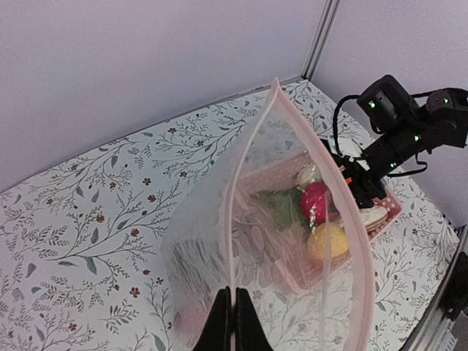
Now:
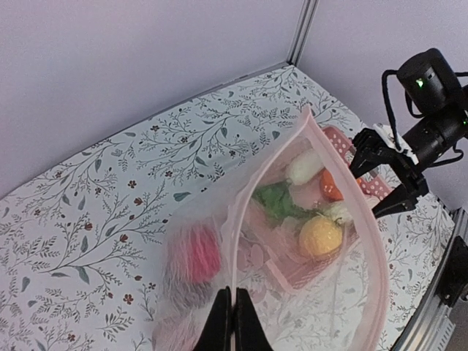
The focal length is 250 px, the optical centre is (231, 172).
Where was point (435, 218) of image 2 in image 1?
[440, 233]
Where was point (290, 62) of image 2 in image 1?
[305, 77]
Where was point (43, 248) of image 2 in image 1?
[53, 236]
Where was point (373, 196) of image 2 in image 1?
[381, 207]
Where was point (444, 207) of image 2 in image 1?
[449, 223]
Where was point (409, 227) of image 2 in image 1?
[415, 240]
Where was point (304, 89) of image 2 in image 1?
[317, 103]
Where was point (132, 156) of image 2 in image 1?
[148, 155]
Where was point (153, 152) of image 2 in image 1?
[169, 153]
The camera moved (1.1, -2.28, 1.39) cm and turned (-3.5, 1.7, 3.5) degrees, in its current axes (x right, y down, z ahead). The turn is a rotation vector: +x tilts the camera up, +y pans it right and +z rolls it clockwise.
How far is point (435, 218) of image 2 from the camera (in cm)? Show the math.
Match in image 1: (440, 233)
Lens distortion: too large to triangulate
Depth by eye ≈ 49.3 cm
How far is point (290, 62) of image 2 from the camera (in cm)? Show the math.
Match in image 1: (305, 77)
Lens distortion: too large to triangulate
Depth by eye ≈ 78.4 cm
